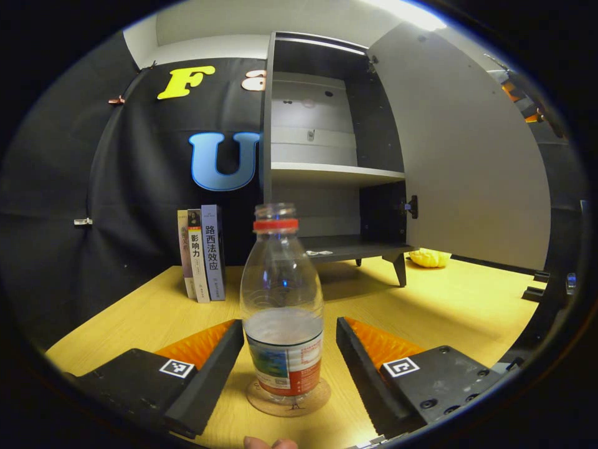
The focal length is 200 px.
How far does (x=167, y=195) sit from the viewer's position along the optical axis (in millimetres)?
696

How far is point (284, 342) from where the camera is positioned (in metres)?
0.112

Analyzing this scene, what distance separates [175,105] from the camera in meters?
0.659

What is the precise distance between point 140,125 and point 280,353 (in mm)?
1096

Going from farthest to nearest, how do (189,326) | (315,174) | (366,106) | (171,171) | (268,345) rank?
1. (171,171)
2. (366,106)
3. (315,174)
4. (189,326)
5. (268,345)

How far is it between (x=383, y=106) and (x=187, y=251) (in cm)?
74.0

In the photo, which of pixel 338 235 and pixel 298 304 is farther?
pixel 338 235

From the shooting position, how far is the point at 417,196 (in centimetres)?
42.0

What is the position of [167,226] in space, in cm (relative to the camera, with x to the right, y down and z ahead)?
(-55.0, 0.6, 70.5)

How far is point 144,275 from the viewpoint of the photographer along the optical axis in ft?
2.214

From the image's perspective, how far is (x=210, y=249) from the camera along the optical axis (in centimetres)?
42.8

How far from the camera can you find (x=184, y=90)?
662 mm

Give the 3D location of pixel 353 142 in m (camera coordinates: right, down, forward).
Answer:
(0.220, -0.368, 0.710)

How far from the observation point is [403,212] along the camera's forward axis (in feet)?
1.567

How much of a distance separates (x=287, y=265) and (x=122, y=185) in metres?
0.943

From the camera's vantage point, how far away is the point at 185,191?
72.0cm

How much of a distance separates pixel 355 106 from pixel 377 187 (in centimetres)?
41.1

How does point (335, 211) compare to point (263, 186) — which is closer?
point (263, 186)

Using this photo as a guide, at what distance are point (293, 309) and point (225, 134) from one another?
34.49 inches

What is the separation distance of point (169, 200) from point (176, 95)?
0.629 m

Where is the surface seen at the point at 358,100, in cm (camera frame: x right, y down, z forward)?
(24.3, -55.4, 62.2)

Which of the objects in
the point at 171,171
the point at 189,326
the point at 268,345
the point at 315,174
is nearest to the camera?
the point at 268,345

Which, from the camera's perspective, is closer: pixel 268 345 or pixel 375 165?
pixel 268 345
